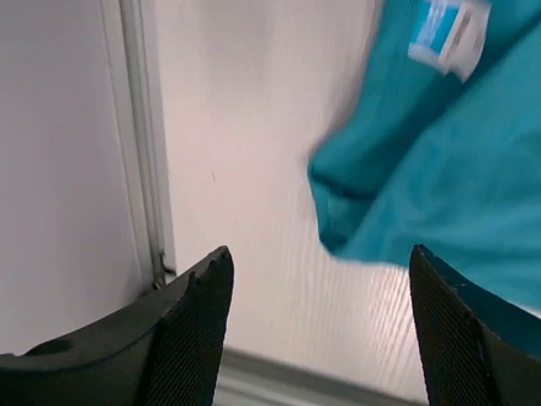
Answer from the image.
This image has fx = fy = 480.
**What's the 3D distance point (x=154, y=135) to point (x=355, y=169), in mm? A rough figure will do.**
100 millimetres

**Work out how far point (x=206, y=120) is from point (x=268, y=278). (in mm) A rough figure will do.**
103 millimetres

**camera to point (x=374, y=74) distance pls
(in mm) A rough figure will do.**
179 millimetres

